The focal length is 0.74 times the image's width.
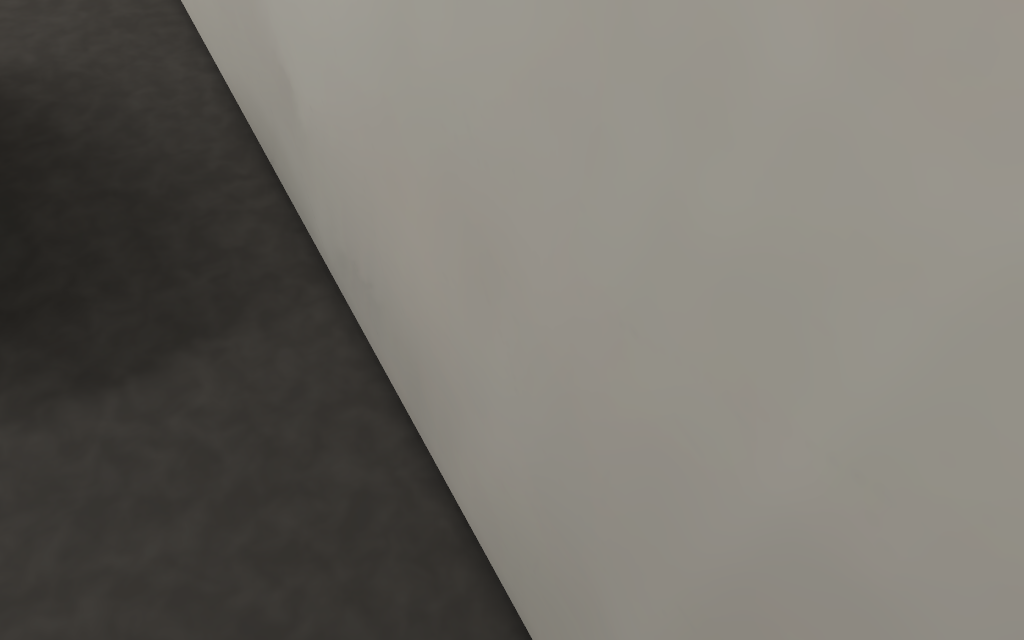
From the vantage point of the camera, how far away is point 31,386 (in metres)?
1.076

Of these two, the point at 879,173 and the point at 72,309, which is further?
the point at 72,309

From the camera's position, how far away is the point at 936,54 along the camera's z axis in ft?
0.758

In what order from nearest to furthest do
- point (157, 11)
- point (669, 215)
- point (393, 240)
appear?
1. point (669, 215)
2. point (393, 240)
3. point (157, 11)

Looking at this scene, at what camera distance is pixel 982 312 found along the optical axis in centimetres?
24.8

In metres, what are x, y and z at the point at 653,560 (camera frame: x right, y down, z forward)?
(0.100, 0.170, 0.539)

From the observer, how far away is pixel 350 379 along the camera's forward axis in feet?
3.716

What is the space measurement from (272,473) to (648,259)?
30.63 inches

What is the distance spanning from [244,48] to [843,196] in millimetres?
1137

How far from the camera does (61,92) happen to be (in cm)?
144.8

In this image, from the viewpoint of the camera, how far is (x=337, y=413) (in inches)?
43.18

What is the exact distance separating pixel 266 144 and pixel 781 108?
1199 millimetres

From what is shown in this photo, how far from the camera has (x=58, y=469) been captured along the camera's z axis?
100.8 cm

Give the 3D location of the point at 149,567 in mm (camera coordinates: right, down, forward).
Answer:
(-449, 306, 945)

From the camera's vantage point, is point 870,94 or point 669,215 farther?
point 669,215

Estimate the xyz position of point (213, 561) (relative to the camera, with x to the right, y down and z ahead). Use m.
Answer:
(-0.374, 0.303, 0.956)

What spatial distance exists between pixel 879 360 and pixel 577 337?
0.806 ft

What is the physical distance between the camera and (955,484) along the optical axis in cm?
28.2

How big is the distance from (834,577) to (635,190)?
0.213 m

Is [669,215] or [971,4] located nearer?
[971,4]

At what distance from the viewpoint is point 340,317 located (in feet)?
3.930

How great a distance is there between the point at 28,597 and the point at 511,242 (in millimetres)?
778

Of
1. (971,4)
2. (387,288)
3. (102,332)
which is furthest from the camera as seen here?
(102,332)
